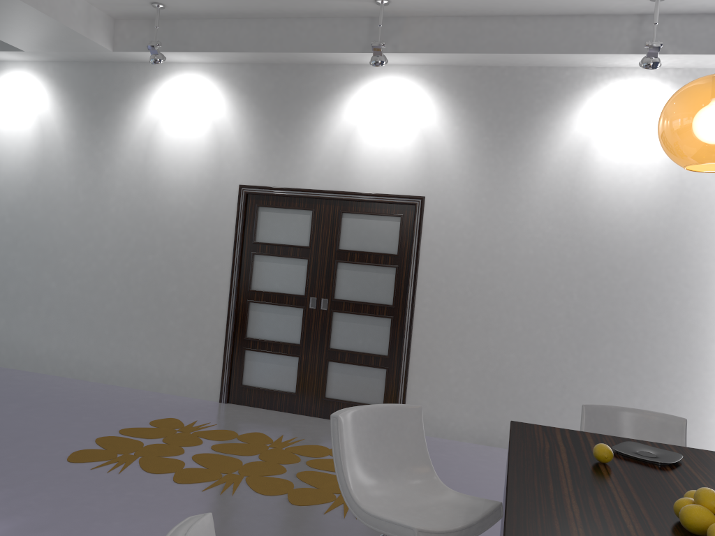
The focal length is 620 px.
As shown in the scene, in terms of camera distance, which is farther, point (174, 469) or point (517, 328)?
point (517, 328)

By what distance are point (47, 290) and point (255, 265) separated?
229cm

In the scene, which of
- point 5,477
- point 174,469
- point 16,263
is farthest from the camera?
point 16,263

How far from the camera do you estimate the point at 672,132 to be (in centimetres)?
202

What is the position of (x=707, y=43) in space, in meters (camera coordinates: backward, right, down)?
(-4.56, 2.58, -1.65)

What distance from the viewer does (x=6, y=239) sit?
648 cm

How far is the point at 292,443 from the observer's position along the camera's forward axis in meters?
4.76

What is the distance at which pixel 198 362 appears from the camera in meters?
5.90

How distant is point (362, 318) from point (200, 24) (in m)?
3.05

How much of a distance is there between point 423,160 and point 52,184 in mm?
3821

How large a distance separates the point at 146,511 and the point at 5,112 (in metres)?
5.04

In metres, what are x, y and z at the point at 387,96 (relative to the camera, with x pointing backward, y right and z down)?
(-5.48, 0.26, -1.52)

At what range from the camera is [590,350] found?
5014 millimetres

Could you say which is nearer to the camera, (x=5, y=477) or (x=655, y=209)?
(x=5, y=477)

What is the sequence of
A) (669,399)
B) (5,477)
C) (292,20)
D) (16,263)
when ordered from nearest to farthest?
(5,477)
(669,399)
(292,20)
(16,263)

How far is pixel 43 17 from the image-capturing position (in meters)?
5.10

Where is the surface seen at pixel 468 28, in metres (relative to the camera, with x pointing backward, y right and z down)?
(-5.00, 0.89, -1.94)

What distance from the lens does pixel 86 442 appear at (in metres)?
4.33

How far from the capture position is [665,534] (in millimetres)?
1657

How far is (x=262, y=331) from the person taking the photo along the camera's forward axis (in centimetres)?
578

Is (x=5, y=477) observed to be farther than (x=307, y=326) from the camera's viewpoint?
No

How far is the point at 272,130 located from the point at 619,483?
4.50 metres

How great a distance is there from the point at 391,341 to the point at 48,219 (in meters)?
3.76
